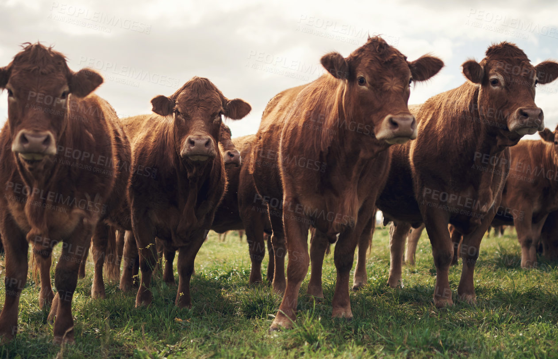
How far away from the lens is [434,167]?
6229 millimetres

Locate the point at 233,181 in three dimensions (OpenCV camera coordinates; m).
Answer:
(-0.78, 0.03, 8.42)

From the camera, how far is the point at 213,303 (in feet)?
19.5

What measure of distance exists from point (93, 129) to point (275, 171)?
228 cm

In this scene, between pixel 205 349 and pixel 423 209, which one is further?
pixel 423 209

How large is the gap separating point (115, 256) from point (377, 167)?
4979 mm

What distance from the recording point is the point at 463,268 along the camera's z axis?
21.1 feet

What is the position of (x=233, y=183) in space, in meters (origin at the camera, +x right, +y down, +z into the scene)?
(-0.79, 0.06, 8.40)

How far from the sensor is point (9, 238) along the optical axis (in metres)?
4.75

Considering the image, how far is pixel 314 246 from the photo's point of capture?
587 cm

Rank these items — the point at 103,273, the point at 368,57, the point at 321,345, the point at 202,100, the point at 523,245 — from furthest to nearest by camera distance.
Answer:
the point at 523,245
the point at 103,273
the point at 202,100
the point at 368,57
the point at 321,345

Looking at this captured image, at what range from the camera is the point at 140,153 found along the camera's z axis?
264 inches

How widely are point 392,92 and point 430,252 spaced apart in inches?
301

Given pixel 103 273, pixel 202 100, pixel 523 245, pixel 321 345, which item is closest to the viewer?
pixel 321 345

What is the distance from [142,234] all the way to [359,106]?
3.24 meters

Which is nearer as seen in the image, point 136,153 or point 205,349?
point 205,349

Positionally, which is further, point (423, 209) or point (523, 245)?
point (523, 245)

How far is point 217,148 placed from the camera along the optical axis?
623cm

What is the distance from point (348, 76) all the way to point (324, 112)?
1.72 ft

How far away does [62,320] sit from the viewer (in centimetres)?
464

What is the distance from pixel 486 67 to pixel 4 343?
6181 mm

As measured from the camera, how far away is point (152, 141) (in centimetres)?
673

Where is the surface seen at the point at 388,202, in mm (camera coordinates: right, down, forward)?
(1656, 350, 7306)
